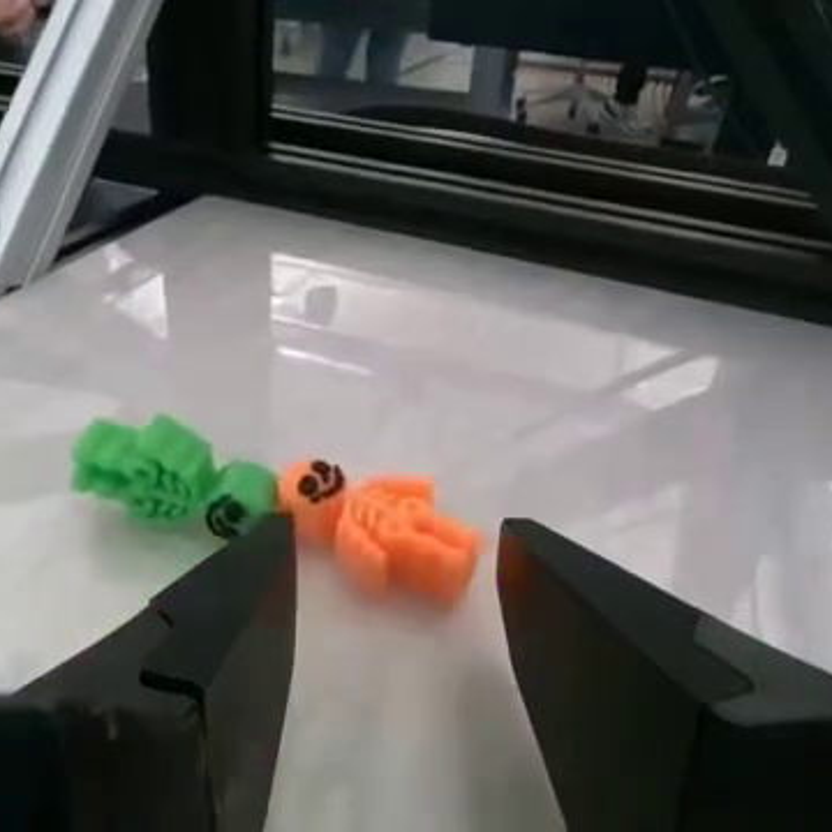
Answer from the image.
Is it false that the green toy at (151, 470) sits left of the photo's centre? no
Suppose the green toy at (151, 470) gets carried past the orange toy at (382, 523) to its far side. Would it go right or left across the image? right
